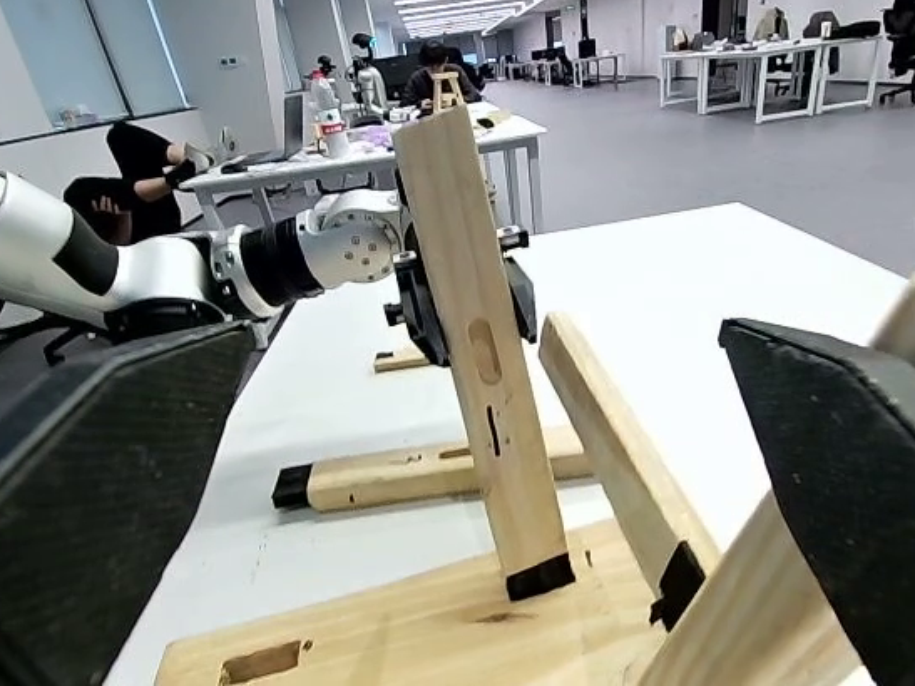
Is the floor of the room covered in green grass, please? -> No, it's a grey floor.
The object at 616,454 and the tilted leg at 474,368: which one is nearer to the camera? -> The object at 616,454.
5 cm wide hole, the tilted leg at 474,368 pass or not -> Yes.
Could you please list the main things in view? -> There are wooden pieces on a white table, a robot arm with a gripper, a laptop, a bottle, people, desks and office chairs.
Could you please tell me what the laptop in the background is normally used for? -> Computing work
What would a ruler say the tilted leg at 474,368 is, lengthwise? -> 23.6 cm.
